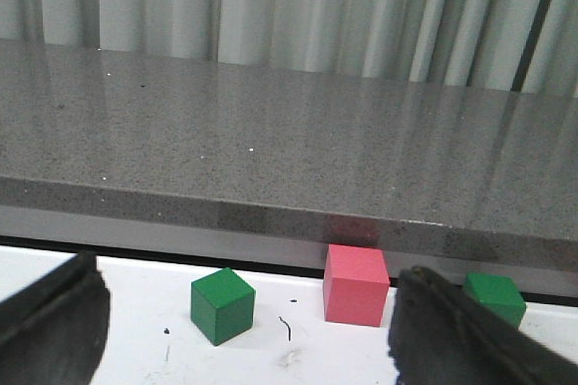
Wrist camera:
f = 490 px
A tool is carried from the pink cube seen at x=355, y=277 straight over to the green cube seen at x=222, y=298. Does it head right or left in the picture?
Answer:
left
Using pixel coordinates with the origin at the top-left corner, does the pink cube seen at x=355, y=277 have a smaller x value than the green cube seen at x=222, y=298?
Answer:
no
